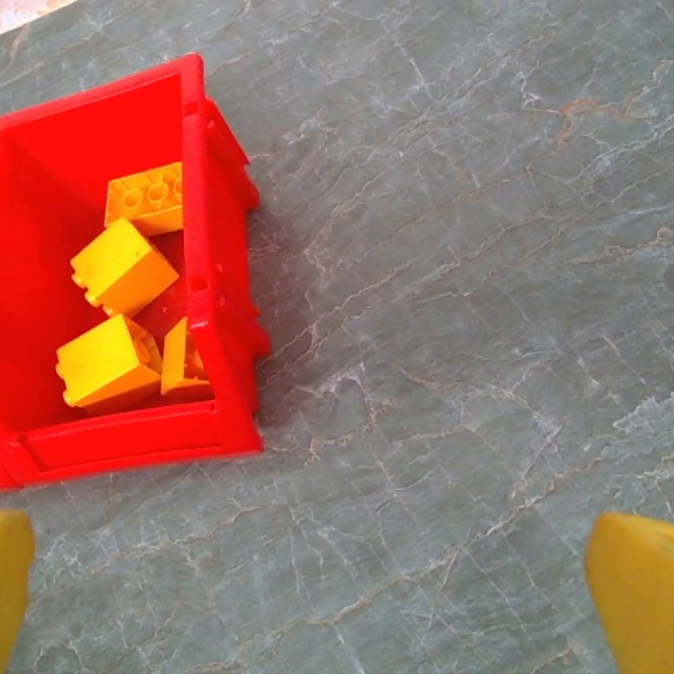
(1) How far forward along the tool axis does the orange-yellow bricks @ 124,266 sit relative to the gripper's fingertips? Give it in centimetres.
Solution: The orange-yellow bricks @ 124,266: 19.8 cm.
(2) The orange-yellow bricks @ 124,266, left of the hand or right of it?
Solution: My answer: left.
